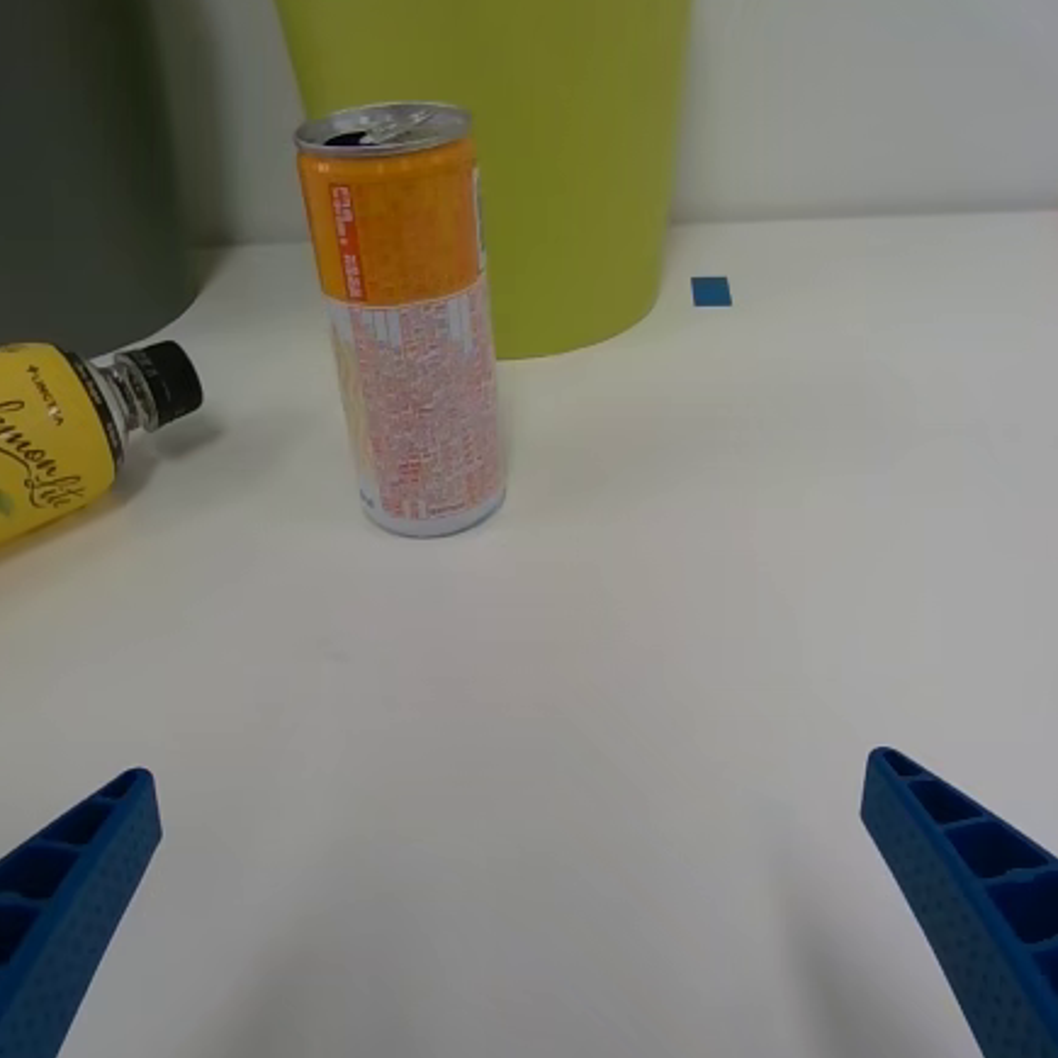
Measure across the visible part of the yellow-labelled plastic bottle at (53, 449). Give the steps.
Physical size ≈ 6.1 cm
Endpoints: (7, 345), (79, 508)
Size in pixels = sqrt((79 - 7)^2 + (508 - 345)^2) = 178 px
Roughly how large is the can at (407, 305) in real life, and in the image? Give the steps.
Physical size ≈ 13.7 cm
Endpoints: (380, 106), (440, 533)
Size in pixels = sqrt((440 - 380)^2 + (533 - 106)^2) = 431 px
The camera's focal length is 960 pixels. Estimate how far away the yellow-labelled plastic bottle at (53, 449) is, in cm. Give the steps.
Distance from the camera = focal length * physical size / size in pixels = 960 * 6.1 / 178 = 32.9 cm
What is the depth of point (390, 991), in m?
0.202
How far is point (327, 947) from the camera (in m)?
0.211
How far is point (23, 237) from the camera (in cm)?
43.5
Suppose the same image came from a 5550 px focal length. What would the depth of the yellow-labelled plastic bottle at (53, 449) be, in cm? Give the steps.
Distance from the camera = focal length * physical size / size in pixels = 5550 * 6.1 / 178 = 190.2 cm
